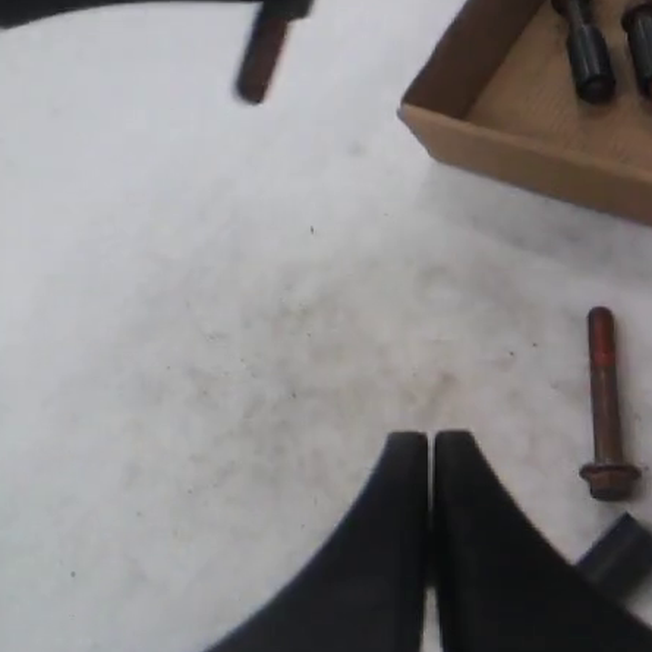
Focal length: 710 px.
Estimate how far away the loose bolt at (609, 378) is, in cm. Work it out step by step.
Real span ≈ 7.2 cm
Edges: (609, 311), (609, 500)
Apparent span = 500 - 311 = 189 px
Depth = focal length · real span / apparent span = 710 · 7.2 / 189 = 27.0 cm
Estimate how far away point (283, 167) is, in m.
0.400
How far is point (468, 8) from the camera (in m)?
0.348
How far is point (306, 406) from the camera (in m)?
0.320
